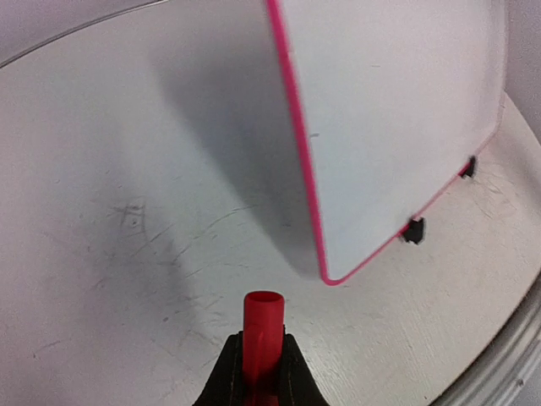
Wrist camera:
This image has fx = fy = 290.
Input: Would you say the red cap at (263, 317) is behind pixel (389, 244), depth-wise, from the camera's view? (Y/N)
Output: N
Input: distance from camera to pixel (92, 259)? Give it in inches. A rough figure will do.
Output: 10in
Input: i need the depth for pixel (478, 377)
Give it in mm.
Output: 238mm
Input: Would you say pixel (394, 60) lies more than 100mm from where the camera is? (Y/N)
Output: Y
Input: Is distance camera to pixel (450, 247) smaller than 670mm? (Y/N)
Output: Y
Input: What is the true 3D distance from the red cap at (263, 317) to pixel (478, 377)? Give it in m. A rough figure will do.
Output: 0.37m
